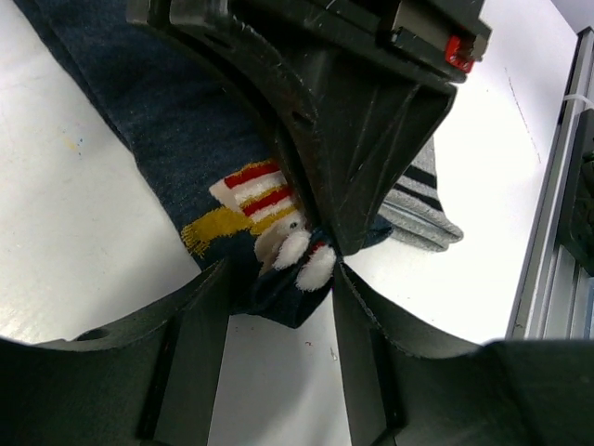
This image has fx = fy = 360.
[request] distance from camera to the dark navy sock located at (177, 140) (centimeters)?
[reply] Somewhere near 15.6 cm.
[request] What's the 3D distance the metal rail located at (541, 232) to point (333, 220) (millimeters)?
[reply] I'd say 248 mm.
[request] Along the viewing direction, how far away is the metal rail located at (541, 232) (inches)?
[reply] 11.7 in or so.
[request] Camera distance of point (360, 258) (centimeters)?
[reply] Approximately 20.0 cm.
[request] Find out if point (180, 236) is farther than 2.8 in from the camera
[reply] yes
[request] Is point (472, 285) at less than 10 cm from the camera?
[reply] no
